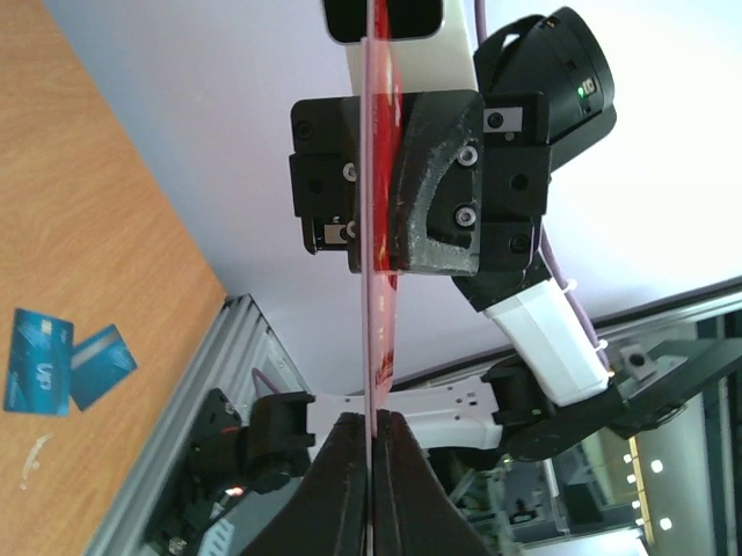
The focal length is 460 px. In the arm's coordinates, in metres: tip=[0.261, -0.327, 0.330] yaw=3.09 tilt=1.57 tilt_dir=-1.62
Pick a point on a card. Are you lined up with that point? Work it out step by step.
Card: at (37, 385)
Spot straight below the gripper: left of the picture
Offset right in the picture ≈ 0.047 m
Offset up in the picture ≈ 0.215 m
Picture right, in the arm's axes = (cos(yaw), sin(yaw)) = (cos(3.09), sin(3.09)) = (-0.999, 0.052)
Picture up, in the arm's axes = (-sin(yaw), cos(yaw)) = (-0.052, -0.999)
Move = offset right × picture right + offset up × picture up = 0.047 × (-0.999, 0.052) + 0.215 × (-0.052, -0.999) = (-0.058, -0.212) m
New position = tip + move = (0.261, -0.327) + (-0.058, -0.212) = (0.203, -0.539) m
Distance to move = √((-0.058)² + (-0.212)²) = 0.220 m
Lined up (within 0.02 m)? 0.220 ≥ 0.02, so no
